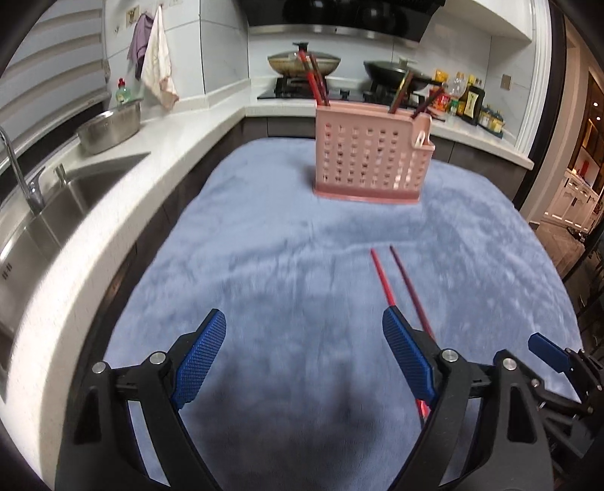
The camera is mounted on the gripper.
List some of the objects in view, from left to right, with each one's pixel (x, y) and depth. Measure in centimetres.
- gas stove: [285, 87], 82.7 cm
- stainless steel bowl: [288, 64], 71.3 cm
- red chopstick: [302, 54], 26.0 cm
- pink plastic basket: [365, 152], 30.5 cm
- black wok: [390, 74], 72.4 cm
- red chopstick: [423, 410], 14.5 cm
- red chopstick: [426, 325], 20.7 cm

